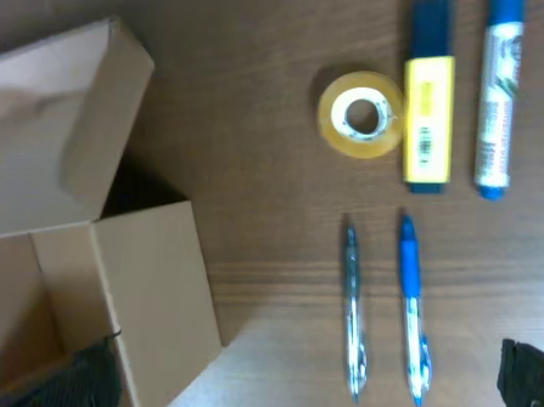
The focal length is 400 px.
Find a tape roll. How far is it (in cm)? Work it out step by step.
Pixel: (362, 85)
Edges: (360, 72), (360, 158)
Span in the image = 158 − 72 = 86 px
Actual span ≈ 5.4 cm
Distance = focal length × actual span ÷ span in the image = 400 × 5.4 ÷ 86 = 25.1 cm
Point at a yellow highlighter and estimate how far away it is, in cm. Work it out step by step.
Pixel: (430, 64)
Edges: (406, 96), (451, 96)
Span in the image = 451 − 406 = 45 px
Actual span ≈ 2.7 cm
Distance = focal length × actual span ÷ span in the image = 400 × 2.7 ÷ 45 = 24.0 cm
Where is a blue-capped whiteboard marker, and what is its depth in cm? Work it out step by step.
Pixel: (494, 135)
Edges: (481, 97), (513, 101)
Span in the image = √((513 − 481)² + (101 − 97)²) = 32 px
Actual span ≈ 1.8 cm
Distance = focal length × actual span ÷ span in the image = 400 × 1.8 ÷ 32 = 22.5 cm
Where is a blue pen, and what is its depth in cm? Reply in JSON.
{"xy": [419, 360], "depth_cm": 28.6}
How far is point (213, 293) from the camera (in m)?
0.334
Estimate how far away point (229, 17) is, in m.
0.284
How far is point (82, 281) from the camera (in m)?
0.373
